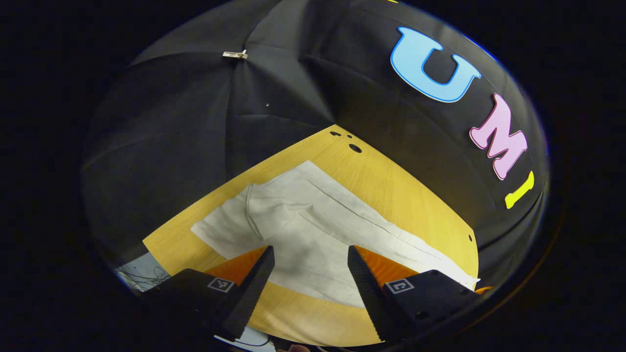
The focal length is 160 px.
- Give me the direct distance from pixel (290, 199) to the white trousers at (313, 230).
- Around 7.1 cm
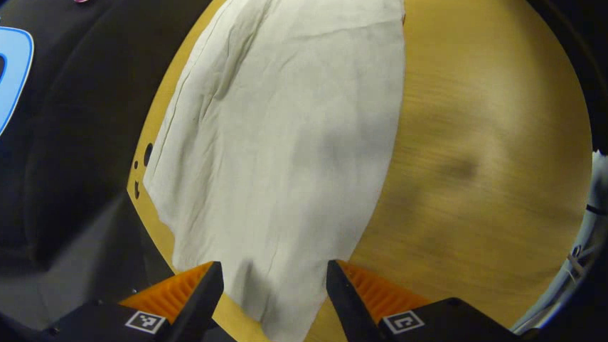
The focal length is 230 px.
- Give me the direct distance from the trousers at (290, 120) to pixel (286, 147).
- Around 2.7 cm
